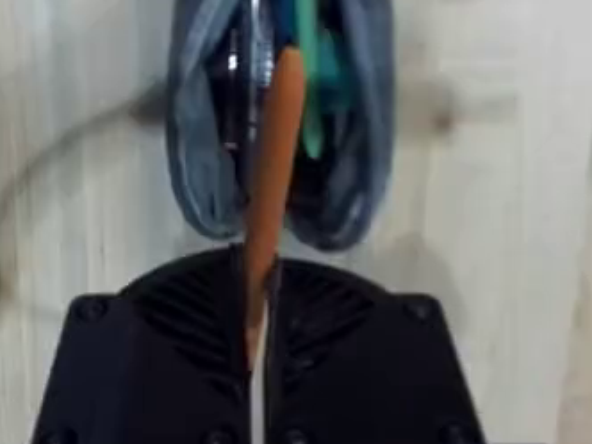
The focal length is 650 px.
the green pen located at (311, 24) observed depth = 31 cm
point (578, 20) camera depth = 35 cm
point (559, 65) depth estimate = 36 cm
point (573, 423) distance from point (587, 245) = 11 cm
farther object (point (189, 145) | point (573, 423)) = Point (573, 423)
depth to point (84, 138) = 35 cm
